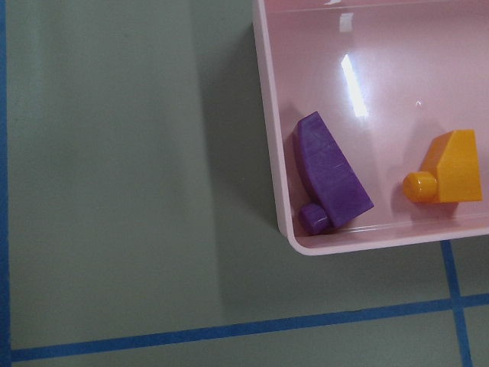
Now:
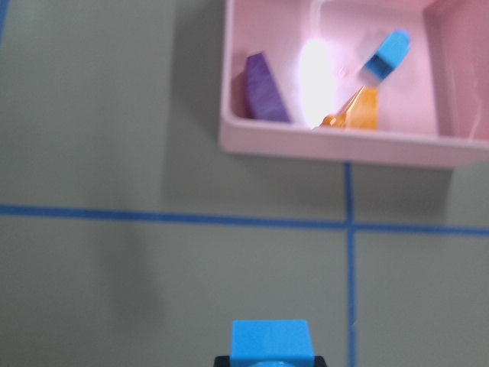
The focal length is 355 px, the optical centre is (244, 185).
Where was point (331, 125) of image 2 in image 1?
[419, 189]
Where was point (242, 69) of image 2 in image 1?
[293, 128]
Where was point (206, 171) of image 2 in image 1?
[269, 267]
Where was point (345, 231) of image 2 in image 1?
[451, 311]
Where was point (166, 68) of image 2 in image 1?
[202, 146]
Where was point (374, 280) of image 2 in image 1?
out of view
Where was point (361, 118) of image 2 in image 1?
[458, 171]
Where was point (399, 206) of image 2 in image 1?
out of view
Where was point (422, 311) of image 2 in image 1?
out of view
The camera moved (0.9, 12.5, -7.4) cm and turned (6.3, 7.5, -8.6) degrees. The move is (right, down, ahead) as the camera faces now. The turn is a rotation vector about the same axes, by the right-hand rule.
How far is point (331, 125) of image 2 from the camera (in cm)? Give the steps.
Match in image 1: (419, 189)
Lens distortion: small
Without the rotation = (419, 189) rotated by (-6.3, -7.5, 8.6) degrees = (361, 249)
Disparity in y = 249 - 125 = 124 px
Pixels from centre = 249 - 185 = 64 px
Depth = (focal length · move down - pixels from centre · move ahead) / disparity = (355 · 12.5 - 64 · (-7.4)) / 124 = (4437.5 - (-473.6)) / 124 = 4911.1 / 124 = 39.6 cm
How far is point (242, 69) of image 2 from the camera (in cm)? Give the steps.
Match in image 1: (293, 128)
Lens distortion: small
Without the rotation = (293, 128) rotated by (-6.3, -7.5, 8.6) degrees = (251, 172)
Disparity in y = 172 - 69 = 103 px
Pixels from centre = 172 - 185 = -13 px
Depth = (focal length · move down - pixels from centre · move ahead) / disparity = (355 · 12.5 - (-13) · (-7.4)) / 103 = (4437.5 - 96.2) / 103 = 4341.3 / 103 = 42.1 cm
